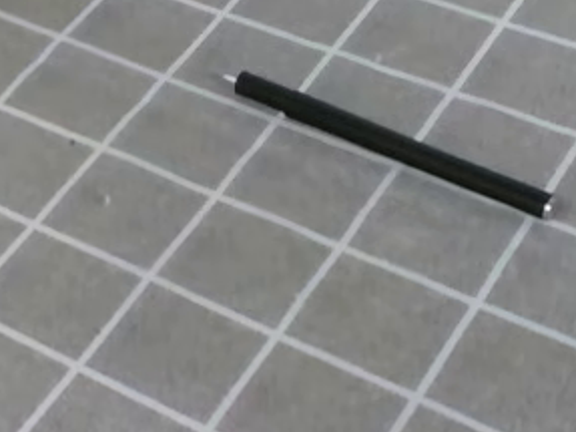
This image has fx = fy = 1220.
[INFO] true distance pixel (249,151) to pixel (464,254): 8.8 cm.
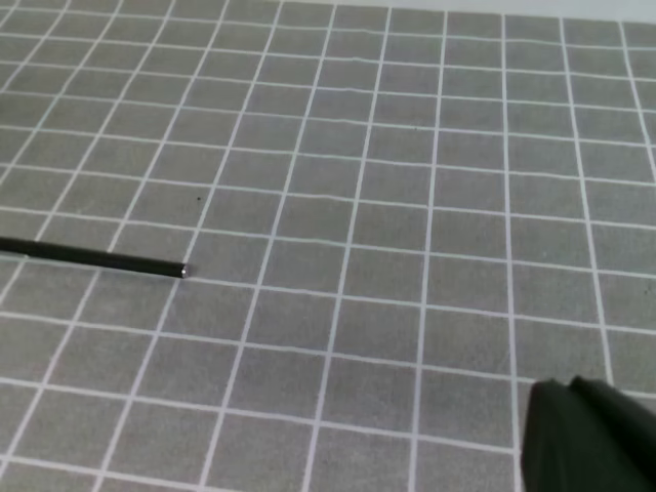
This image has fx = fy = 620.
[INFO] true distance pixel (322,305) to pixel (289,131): 16.4 cm.
